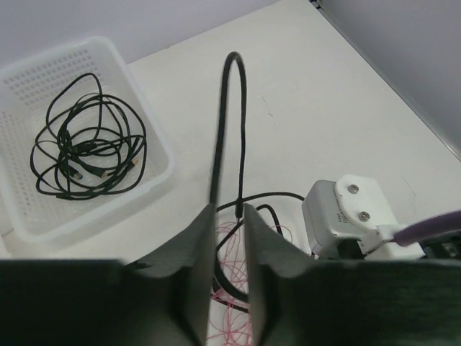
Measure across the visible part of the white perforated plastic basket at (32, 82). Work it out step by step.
Actual size ≈ 34.8 cm
Edge pixels: (42, 53), (107, 227)
Size in the image = √((107 − 42)² + (227 − 53)²) = 186 px
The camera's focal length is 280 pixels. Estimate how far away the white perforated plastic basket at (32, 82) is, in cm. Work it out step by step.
Distance from the camera = focal length × actual size ÷ size in the image = 280 × 34.8 ÷ 186 = 52.4 cm
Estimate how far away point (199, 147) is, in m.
0.588
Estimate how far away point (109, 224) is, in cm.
52.7
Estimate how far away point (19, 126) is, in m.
0.554
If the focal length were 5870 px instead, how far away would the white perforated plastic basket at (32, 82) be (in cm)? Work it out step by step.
Distance from the camera = focal length × actual size ÷ size in the image = 5870 × 34.8 ÷ 186 = 1098.3 cm
